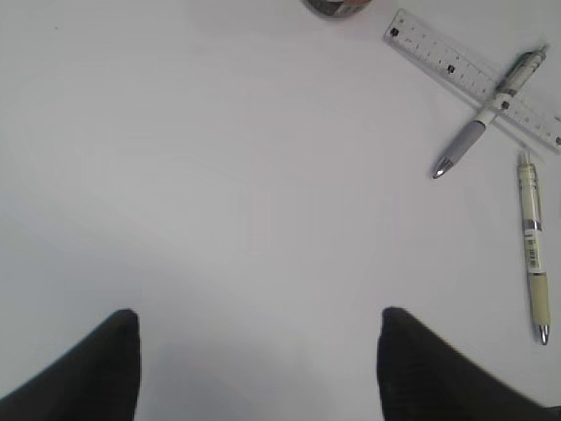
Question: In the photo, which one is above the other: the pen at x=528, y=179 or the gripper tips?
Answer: The pen at x=528, y=179.

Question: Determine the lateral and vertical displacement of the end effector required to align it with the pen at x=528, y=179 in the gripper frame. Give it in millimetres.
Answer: Right by 201 millimeters; down by 29 millimeters.

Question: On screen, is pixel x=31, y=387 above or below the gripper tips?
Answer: Below.

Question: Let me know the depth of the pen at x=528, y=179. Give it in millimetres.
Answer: 356 millimeters.

